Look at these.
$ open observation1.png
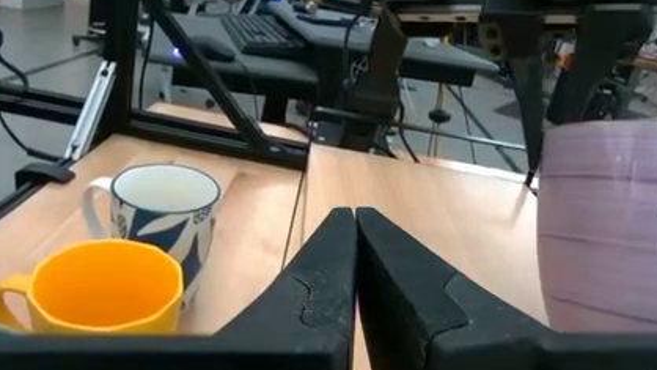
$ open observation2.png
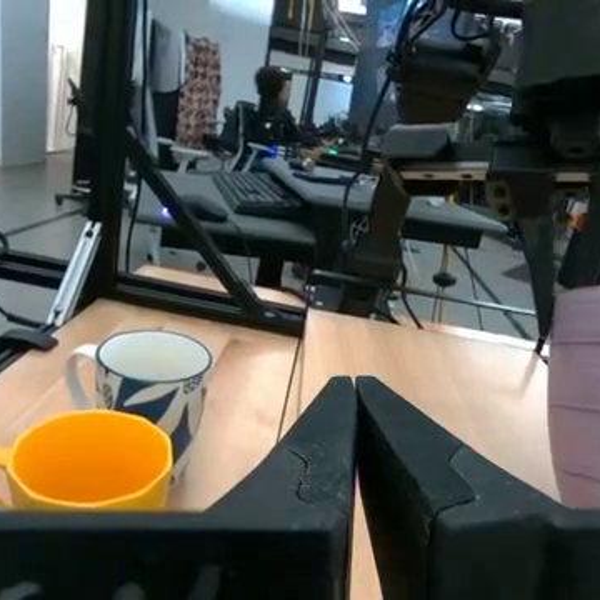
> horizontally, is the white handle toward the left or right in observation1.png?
left
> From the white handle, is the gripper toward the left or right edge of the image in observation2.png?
right
